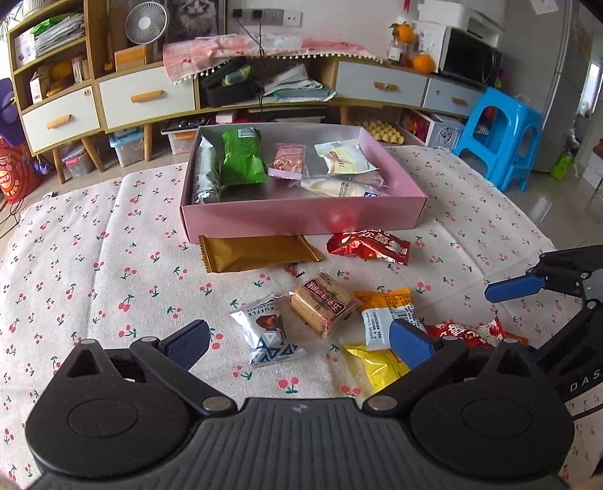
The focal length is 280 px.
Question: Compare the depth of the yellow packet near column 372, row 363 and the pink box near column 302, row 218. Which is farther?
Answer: the pink box

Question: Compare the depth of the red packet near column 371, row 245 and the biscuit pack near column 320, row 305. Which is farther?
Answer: the red packet

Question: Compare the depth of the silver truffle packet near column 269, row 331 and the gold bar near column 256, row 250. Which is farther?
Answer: the gold bar

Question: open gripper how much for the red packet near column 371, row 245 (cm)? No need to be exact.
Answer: 3 cm

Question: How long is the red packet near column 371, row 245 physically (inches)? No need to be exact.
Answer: 3 in

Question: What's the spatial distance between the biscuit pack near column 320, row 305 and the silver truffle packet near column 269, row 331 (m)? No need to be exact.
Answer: 0.04 m

